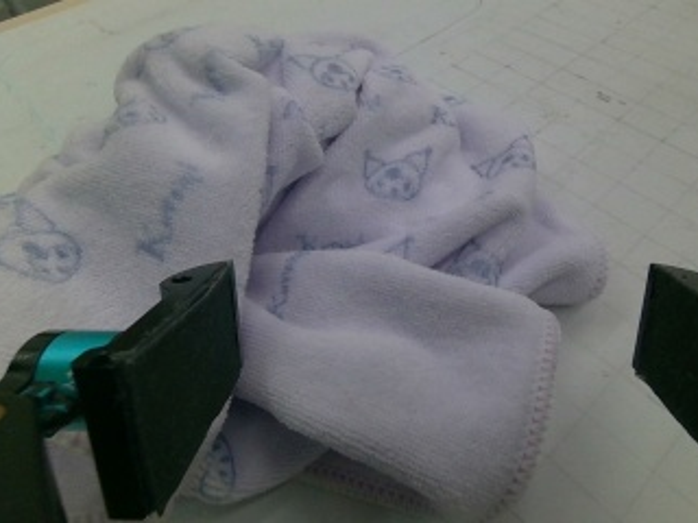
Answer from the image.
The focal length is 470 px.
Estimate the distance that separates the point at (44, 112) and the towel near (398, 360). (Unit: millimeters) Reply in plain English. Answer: The direct distance between the point at (44, 112) and the towel near (398, 360) works out to 273 mm.
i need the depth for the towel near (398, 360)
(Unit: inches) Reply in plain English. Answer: From where the picture was taken, the towel near (398, 360) is about 4.7 in away.
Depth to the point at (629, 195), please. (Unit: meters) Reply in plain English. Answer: The camera is separated from the point at (629, 195) by 0.198 m.
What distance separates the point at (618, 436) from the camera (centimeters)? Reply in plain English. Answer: The range from the camera to the point at (618, 436) is 13.9 cm.
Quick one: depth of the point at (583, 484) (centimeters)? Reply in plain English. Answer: The point at (583, 484) sits 13.2 cm from the camera.
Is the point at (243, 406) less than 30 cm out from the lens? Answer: yes
